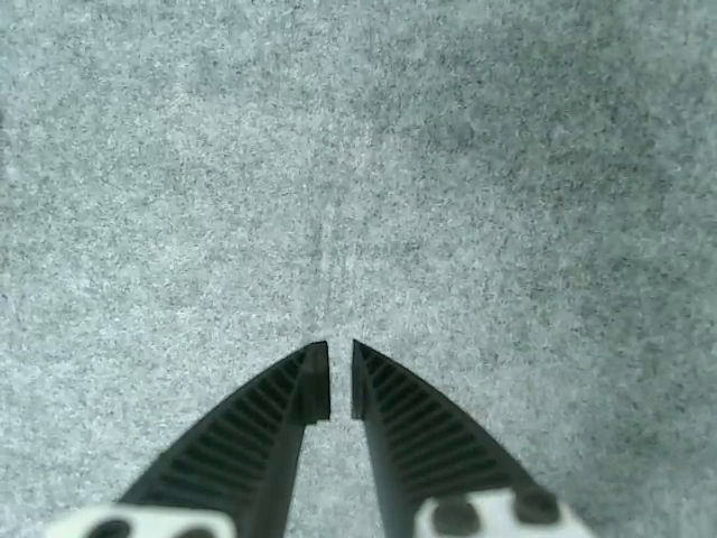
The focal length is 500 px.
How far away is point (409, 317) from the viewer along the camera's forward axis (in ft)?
0.768

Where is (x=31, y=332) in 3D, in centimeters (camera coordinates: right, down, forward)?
(-15.6, 3.0, 24.4)

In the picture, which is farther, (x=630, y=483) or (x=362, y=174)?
(x=630, y=483)

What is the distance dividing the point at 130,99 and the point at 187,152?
0.031 m

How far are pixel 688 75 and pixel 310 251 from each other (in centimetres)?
17.2

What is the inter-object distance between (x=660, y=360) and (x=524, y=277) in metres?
0.076

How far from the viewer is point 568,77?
0.207m

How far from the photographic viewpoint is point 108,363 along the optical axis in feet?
0.810

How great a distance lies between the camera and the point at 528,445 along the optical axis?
245 millimetres

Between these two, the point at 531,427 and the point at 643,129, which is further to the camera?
the point at 531,427

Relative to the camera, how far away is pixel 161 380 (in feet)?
0.812

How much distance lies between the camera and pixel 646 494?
0.248 metres

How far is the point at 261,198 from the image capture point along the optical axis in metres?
0.224

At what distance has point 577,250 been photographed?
0.224 m

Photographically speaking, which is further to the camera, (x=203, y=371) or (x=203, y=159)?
(x=203, y=371)

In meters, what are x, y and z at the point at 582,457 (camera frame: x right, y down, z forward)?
(0.109, 0.091, 0.246)

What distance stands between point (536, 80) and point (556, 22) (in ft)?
0.074

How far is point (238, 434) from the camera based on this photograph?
9.6 cm

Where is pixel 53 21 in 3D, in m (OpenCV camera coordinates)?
(-0.126, -0.103, 0.210)

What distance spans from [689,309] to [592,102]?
10.4 centimetres

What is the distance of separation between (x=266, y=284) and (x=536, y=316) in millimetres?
125
